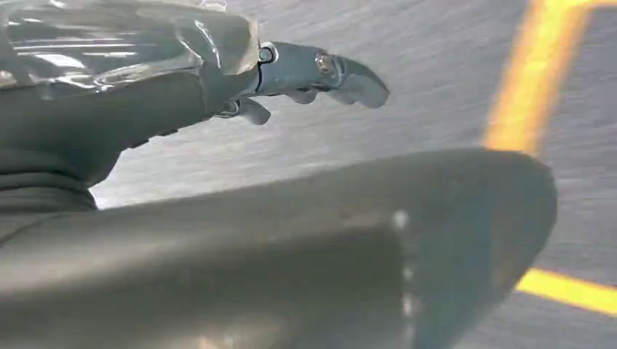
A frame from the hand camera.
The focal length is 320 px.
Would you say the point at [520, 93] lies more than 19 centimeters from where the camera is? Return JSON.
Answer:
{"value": true}
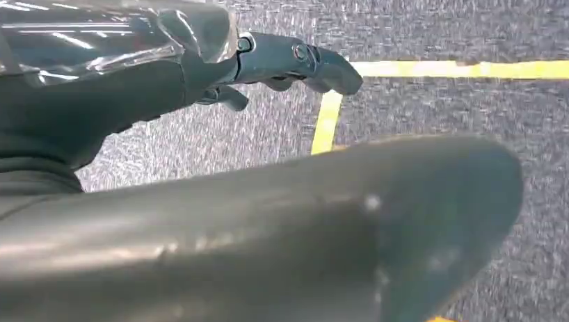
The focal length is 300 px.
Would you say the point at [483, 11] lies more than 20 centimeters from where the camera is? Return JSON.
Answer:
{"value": true}
